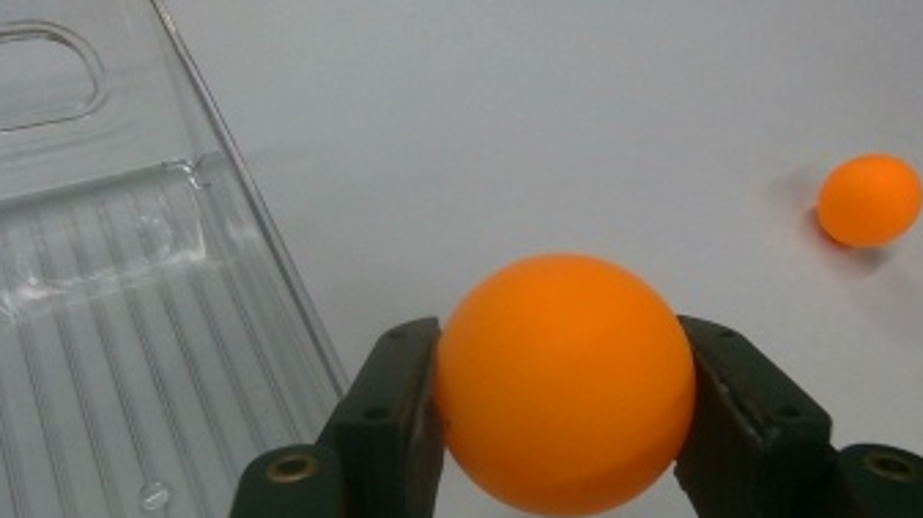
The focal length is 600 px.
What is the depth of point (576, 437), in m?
0.072
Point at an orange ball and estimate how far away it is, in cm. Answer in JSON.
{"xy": [565, 374], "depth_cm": 6.7}
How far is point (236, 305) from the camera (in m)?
0.202
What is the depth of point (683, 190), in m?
0.272
